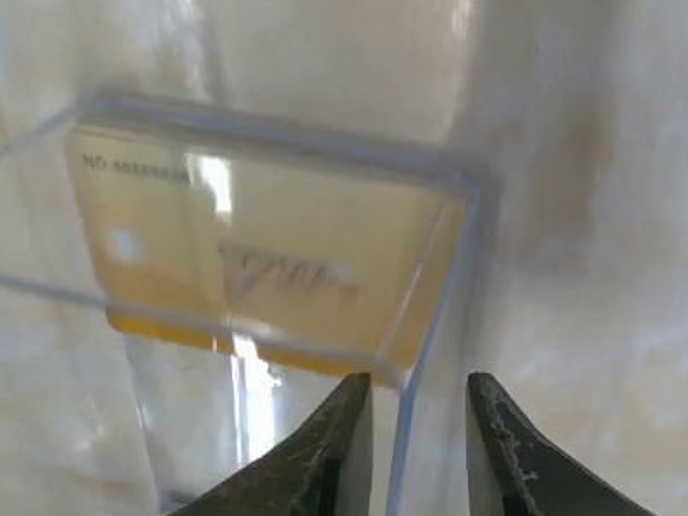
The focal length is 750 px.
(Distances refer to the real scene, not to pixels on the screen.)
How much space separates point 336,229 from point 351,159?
1.9 centimetres

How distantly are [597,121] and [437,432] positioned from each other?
9.6cm

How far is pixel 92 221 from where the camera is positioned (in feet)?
0.63

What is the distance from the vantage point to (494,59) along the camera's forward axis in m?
0.14

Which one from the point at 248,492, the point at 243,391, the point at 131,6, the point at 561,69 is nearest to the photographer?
the point at 248,492

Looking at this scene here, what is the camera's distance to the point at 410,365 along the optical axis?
0.18 m

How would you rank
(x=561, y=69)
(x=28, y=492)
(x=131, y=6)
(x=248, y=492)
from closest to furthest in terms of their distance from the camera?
1. (x=248, y=492)
2. (x=561, y=69)
3. (x=131, y=6)
4. (x=28, y=492)

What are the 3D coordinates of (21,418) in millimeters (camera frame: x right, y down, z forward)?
(-103, 52, 253)

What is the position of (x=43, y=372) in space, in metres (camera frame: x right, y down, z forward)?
(-0.089, 0.035, 0.234)

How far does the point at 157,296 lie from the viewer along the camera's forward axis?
0.20 meters

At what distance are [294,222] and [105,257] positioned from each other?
0.06 meters

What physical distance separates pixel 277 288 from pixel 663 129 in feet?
0.32

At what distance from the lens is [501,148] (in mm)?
145

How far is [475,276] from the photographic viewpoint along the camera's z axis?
164 millimetres

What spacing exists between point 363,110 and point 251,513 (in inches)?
3.62

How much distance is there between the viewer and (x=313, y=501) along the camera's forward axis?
0.08 meters

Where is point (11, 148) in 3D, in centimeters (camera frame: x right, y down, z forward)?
(-7.8, -2.6, 18.8)

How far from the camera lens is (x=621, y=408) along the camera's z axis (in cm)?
17.1

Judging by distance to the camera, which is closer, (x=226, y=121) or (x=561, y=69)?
(x=561, y=69)

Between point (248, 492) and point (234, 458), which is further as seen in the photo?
point (234, 458)

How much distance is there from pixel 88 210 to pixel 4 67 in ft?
0.12

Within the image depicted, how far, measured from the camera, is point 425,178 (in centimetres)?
15.5
